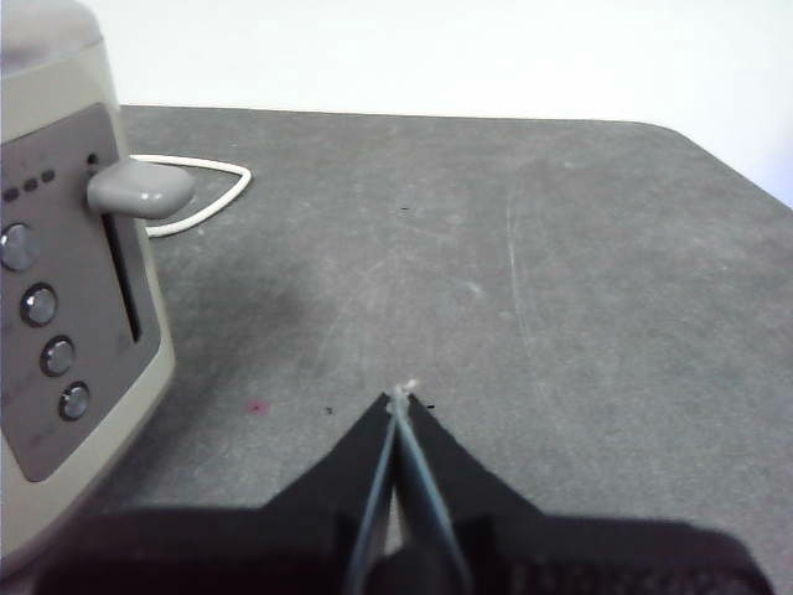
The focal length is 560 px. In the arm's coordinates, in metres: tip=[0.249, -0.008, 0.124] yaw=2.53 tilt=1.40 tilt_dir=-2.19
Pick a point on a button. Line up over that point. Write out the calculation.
Button: at (40, 305)
Spot straight below the gripper: below the image
Offset right in the image ~ -0.116 m
Offset up in the image ~ 0.051 m
Image right, in the arm's axes = (cos(yaw), sin(yaw)) = (cos(2.53), sin(2.53)) = (-0.819, 0.574)
Image up, in the arm's axes = (-sin(yaw), cos(yaw)) = (-0.574, -0.819)
Move = offset right * image right + offset up * image up = -0.116 * (-0.819, 0.574) + 0.051 * (-0.574, -0.819) = (0.066, -0.108) m
Target = tip + move = (0.249, -0.008) + (0.066, -0.108) = (0.315, -0.116) m
Length of the move = sqrt(0.066**2 + (-0.108)**2) = 0.127 m
Lined up to begin with (within 0.02 m)? 0.127 >= 0.02, so no
